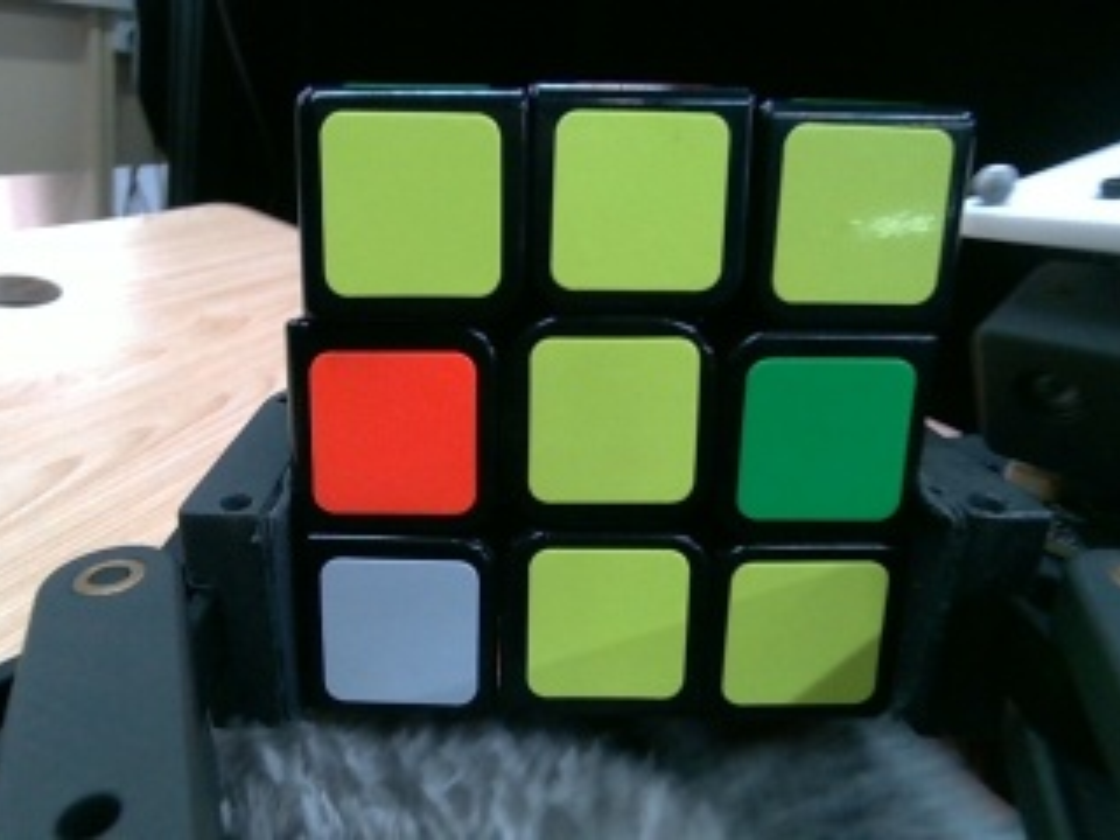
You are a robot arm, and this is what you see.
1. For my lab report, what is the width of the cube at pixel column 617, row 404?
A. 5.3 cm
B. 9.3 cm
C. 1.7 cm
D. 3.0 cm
C
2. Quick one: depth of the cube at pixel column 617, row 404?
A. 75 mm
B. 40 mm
A
